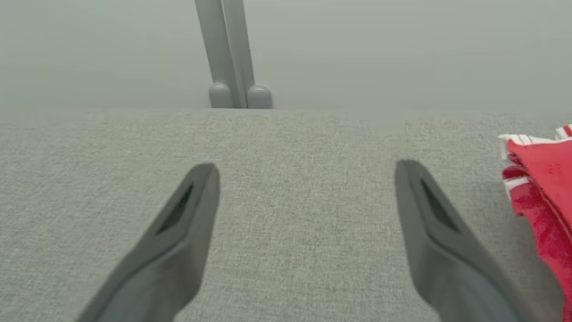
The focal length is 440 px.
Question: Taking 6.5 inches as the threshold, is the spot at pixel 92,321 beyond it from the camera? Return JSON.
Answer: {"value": false}

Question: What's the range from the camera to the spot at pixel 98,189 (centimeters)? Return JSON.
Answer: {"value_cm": 31.8}

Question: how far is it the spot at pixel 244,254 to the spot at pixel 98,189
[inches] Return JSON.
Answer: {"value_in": 5.1}

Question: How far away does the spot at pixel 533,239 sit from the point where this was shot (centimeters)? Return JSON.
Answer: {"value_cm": 25.1}

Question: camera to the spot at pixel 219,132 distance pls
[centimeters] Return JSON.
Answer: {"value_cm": 37.5}

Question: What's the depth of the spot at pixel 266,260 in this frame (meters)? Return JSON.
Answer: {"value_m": 0.253}

